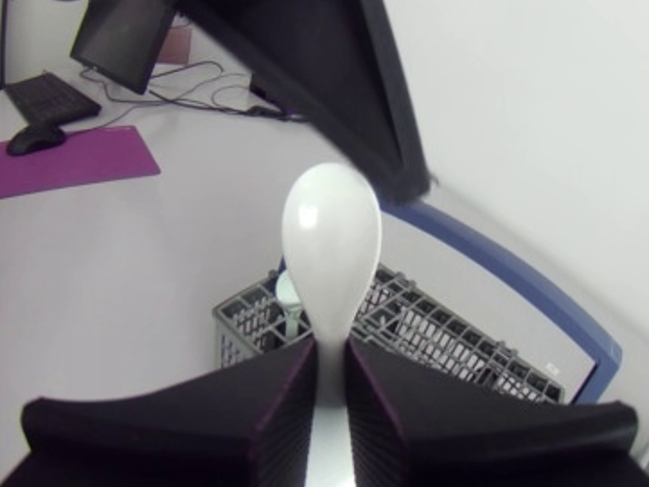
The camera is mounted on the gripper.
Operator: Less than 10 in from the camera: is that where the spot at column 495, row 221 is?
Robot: no
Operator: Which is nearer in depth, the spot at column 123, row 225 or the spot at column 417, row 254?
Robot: the spot at column 123, row 225
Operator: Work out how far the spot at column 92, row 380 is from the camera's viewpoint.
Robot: around 12.1 in
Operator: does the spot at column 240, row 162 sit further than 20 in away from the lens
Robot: yes
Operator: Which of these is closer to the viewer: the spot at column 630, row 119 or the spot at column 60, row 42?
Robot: the spot at column 630, row 119
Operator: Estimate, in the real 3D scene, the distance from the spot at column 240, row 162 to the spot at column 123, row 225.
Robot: around 11.4 in
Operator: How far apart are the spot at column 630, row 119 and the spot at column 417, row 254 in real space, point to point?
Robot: around 17.3 in
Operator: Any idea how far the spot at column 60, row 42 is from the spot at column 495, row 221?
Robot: around 152.2 in
